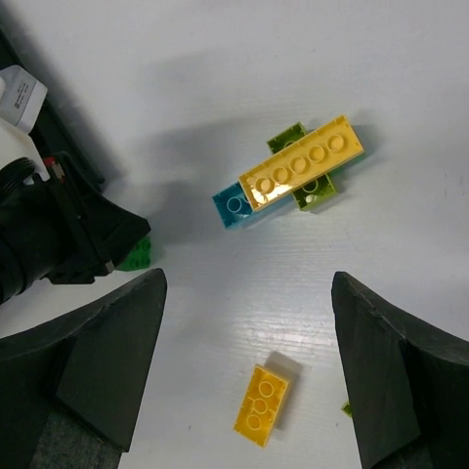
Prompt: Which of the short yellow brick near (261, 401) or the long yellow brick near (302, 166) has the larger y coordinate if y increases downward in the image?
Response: the short yellow brick

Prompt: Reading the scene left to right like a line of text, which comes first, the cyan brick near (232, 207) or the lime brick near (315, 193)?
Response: the cyan brick

